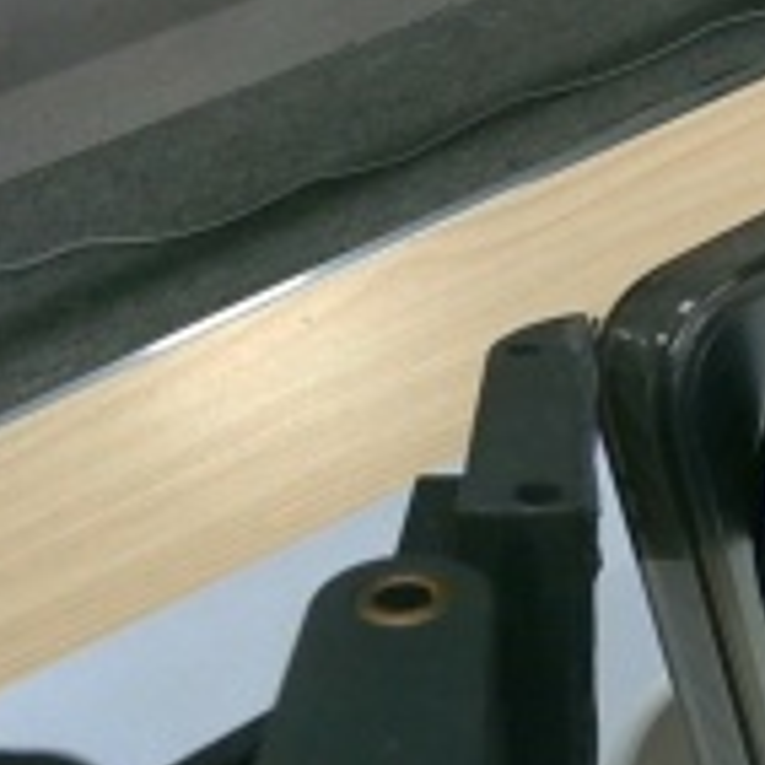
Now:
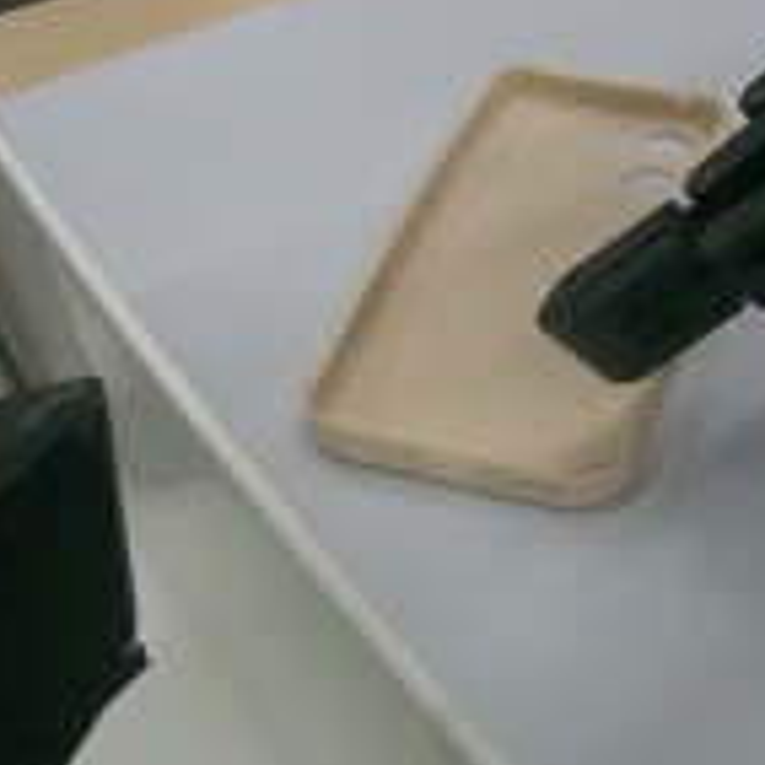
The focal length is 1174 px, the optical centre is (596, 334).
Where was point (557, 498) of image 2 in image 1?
out of view
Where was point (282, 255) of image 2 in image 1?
out of view
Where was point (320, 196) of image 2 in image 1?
out of view
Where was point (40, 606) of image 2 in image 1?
on the gripper
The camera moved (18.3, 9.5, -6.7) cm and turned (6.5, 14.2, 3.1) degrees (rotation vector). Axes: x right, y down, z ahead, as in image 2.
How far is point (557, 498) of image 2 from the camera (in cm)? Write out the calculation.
Same point in image 1: out of view, so can't triangulate
Estimated depth ≈ 26.5 cm
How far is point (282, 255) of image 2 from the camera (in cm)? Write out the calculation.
Same point in image 1: out of view, so can't triangulate
Estimated depth ≈ 32.9 cm
